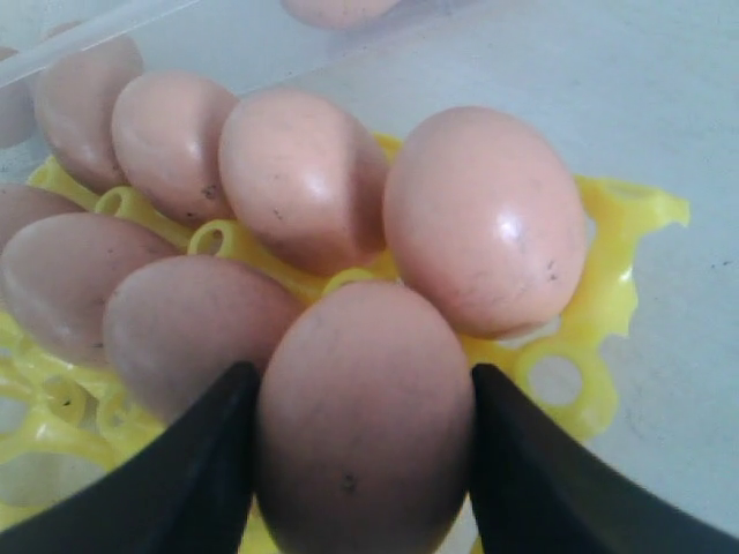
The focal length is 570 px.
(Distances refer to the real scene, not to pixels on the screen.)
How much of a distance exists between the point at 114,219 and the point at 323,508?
101mm

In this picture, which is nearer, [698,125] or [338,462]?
[338,462]

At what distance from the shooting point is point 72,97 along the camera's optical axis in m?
0.18

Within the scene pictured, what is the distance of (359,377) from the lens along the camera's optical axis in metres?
0.09

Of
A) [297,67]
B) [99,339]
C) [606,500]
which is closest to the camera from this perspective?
[606,500]

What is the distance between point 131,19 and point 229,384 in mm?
158

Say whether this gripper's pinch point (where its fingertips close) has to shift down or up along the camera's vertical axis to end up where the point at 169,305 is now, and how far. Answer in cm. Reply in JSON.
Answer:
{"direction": "up", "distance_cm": 2.2}

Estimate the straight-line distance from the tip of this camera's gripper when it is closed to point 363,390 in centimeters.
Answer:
3.1

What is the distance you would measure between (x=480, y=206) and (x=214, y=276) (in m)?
0.06

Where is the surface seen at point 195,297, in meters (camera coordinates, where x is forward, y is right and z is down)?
(0.116, -0.035, 0.009)

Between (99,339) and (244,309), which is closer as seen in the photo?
(244,309)

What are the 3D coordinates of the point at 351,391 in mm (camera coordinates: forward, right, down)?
(90, -3, 22)

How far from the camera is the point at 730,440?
12.7 centimetres

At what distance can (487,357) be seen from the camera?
12.4 centimetres

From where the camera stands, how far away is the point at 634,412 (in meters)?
0.14

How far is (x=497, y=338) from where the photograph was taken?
0.396ft

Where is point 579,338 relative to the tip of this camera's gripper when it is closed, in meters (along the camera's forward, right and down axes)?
(0.002, 0.046, -0.014)

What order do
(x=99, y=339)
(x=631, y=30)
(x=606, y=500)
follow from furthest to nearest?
1. (x=631, y=30)
2. (x=99, y=339)
3. (x=606, y=500)

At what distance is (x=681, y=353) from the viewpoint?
0.14m

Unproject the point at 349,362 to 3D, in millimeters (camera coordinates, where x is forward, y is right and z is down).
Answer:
(92, -3, 18)

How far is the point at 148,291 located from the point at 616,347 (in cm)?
11.2

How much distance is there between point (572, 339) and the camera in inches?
4.81

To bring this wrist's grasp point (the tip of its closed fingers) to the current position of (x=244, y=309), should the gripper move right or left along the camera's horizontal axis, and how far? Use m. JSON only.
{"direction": "left", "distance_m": 0.025}

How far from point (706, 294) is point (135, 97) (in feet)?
0.51

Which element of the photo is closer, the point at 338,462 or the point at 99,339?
the point at 338,462

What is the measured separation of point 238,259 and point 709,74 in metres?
0.14

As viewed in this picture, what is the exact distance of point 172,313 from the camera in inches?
4.53
